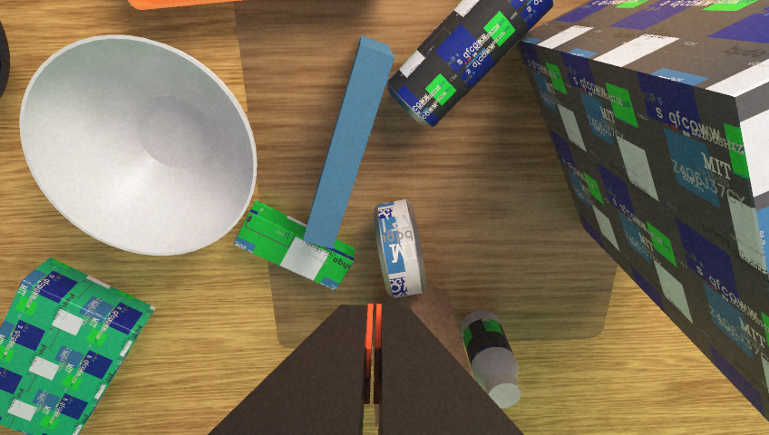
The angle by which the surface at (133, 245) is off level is 77°.
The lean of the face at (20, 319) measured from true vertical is 90°.
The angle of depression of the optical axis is 65°.
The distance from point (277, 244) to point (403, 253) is 12.4cm.
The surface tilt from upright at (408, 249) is 65°.
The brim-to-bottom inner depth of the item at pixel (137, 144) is 6.8cm.
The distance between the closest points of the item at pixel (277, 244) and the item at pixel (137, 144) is 2.2cm.
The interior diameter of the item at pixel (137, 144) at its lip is 16.5cm.
